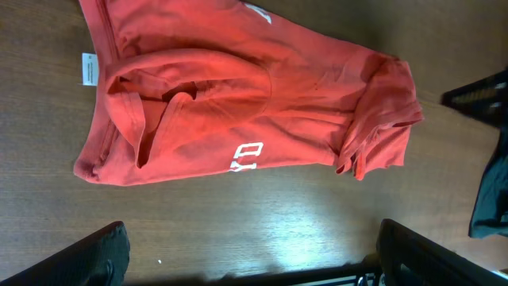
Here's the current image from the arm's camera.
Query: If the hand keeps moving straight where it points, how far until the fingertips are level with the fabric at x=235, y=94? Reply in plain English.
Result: The gripper's remaining advance to be level with the fabric at x=235, y=94 is 25 cm.
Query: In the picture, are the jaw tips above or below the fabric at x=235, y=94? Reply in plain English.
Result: In the picture, the jaw tips are below the fabric at x=235, y=94.
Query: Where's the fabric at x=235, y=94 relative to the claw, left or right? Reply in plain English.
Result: In the photo, the fabric at x=235, y=94 is found to the left of the gripper.
